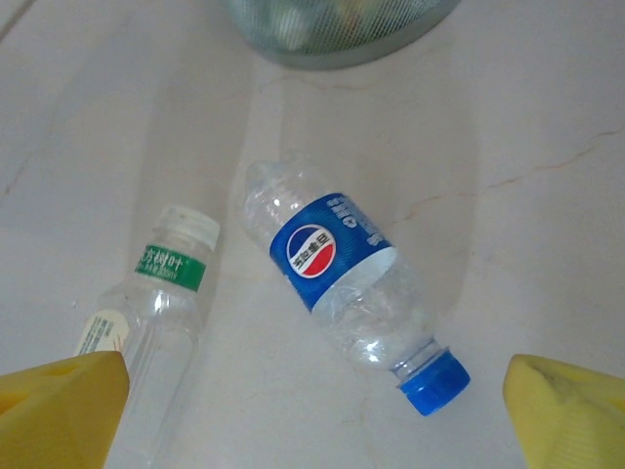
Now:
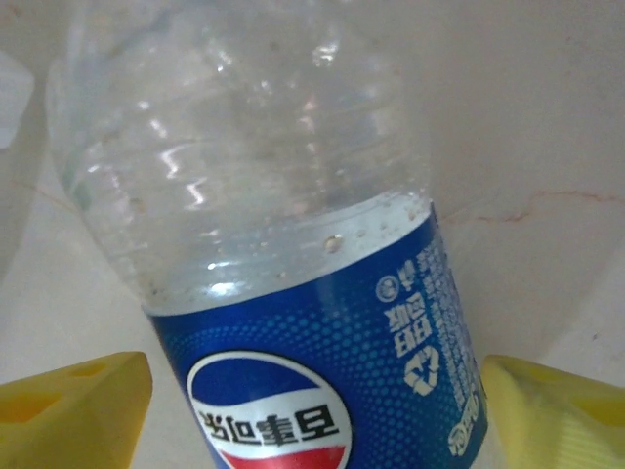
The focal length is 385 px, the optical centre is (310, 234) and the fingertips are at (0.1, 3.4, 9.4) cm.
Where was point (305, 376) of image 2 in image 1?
[315, 227]
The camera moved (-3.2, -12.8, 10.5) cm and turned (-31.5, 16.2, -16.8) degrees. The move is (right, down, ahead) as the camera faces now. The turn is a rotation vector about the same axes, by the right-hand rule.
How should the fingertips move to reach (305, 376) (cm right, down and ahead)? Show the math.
Match in image 1: (315, 227)
Lens distortion: small
Corrected for the turn = (315, 227) rotated by (31.5, -16.2, 16.8) degrees = (232, -31)
Parallax in y = -31 - 376 = -407 px
Pixels from centre = -31 - 234 = -265 px
Depth = (focal length * move down - pixels from centre * move ahead) / parallax = (385 * (-12.8) - (-265) * 10.5) / (-407) = (-4928 - (-2782.5)) / (-407) = -2145.5 / (-407) = 5.3 cm
Right of the camera = (x - centre x) * depth / focal length = (305 - 310) * 5.3 / 385 = -0.1 cm
Down from the camera = (y - centre y) * depth / focal length = (376 - 234) * 5.3 / 385 = 2.0 cm
Offset = (right, down, depth) - fingertips = (-0.1, 2.0, 5.3) - (0.1, 3.4, 9.4) = (-0.2, -1.4, -4.1) cm
Would closing now pinch that exact spot? no
